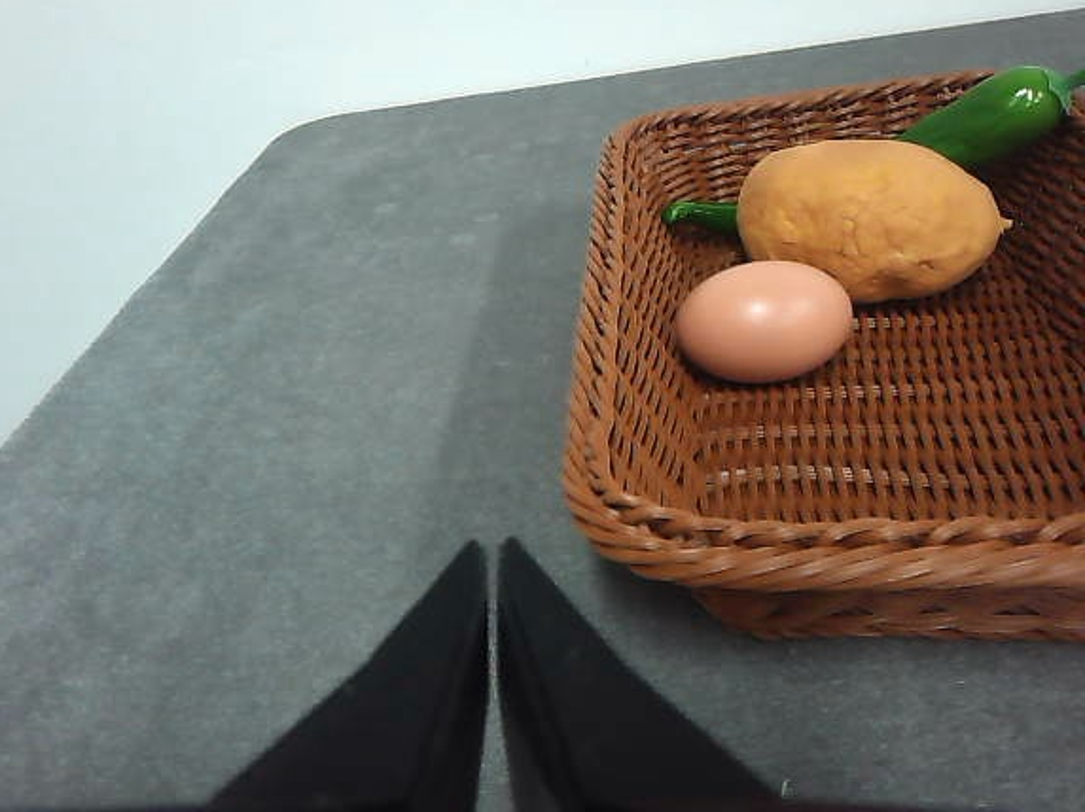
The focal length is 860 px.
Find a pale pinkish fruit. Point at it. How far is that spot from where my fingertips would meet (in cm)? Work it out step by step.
Where the fingertips would meet: pixel (500, 565), depth ≈ 12.3 cm
Pale pinkish fruit: pixel (765, 320), depth ≈ 29.2 cm
Forward = object depth − fingertip depth = 29.2 − 12.3 = 16.9 cm
Right of the fingertips ≈ 9.1 cm
Down from the fingertips ≈ -4.3 cm
Distance = √(forward² + right² + down²) = √(16.9² + 9.1² + (-4.3)²) = 19.7 cm
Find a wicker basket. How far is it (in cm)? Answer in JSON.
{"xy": [633, 511], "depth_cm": 20.5}
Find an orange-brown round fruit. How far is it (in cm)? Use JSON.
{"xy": [866, 220], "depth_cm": 30.8}
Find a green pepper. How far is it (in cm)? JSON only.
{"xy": [1000, 110], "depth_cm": 34.2}
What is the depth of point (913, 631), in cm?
22.8
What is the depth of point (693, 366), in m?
0.32
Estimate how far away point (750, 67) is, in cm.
65.3
